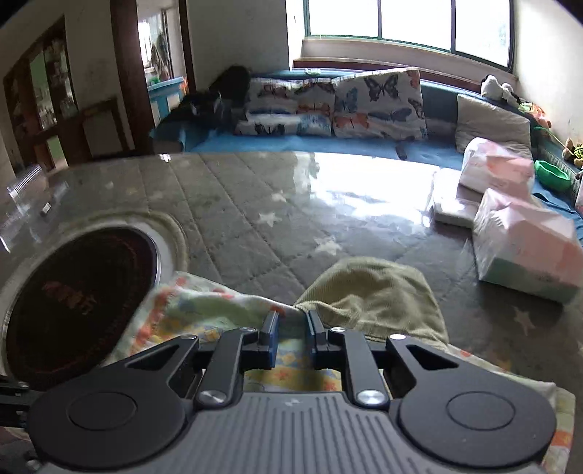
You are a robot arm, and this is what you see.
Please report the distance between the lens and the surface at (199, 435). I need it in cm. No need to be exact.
4
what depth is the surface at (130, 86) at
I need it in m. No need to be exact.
1.89
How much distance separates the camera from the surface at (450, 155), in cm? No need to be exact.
126
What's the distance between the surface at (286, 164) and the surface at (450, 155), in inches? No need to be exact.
52
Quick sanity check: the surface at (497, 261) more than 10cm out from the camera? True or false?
True.
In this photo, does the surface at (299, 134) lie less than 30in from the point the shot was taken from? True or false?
False.
